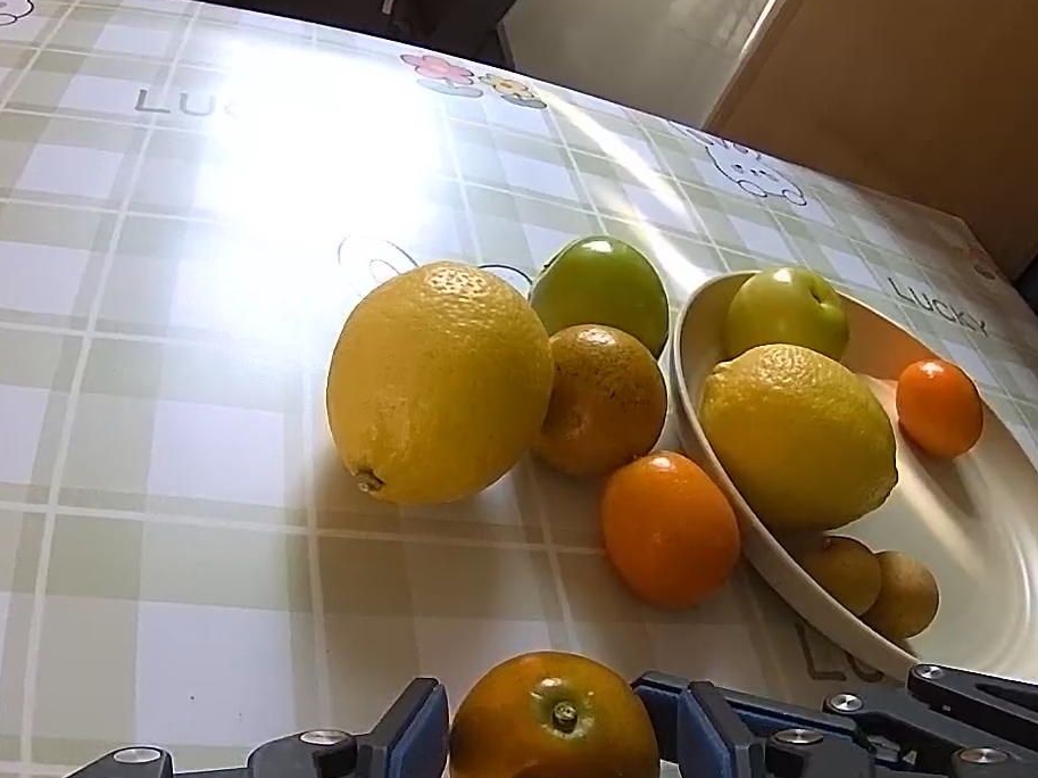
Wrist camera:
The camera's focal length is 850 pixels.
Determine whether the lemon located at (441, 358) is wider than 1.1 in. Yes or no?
yes
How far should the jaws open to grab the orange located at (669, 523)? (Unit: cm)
3.4
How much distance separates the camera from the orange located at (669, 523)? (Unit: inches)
8.4
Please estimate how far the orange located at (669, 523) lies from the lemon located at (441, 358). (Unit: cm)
7.1
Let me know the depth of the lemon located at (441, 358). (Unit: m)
0.184
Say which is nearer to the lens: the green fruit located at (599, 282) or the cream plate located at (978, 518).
green fruit
